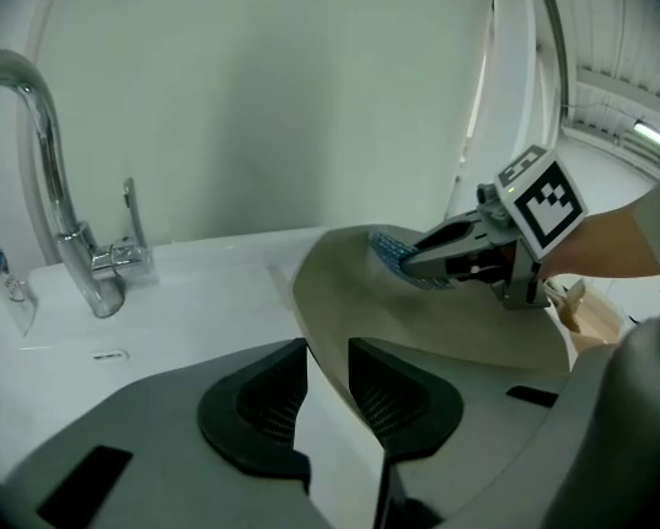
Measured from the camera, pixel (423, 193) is 0.555 m away.
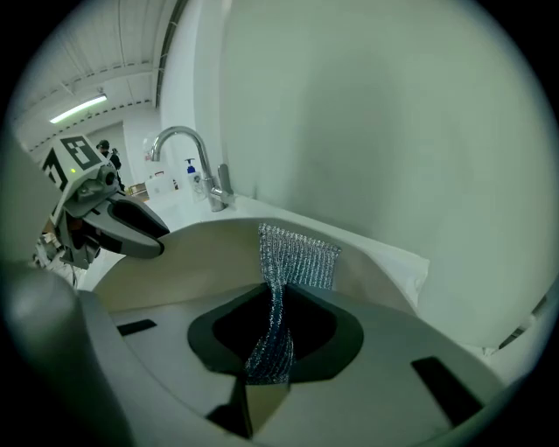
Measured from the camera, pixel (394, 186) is 0.200 m away.
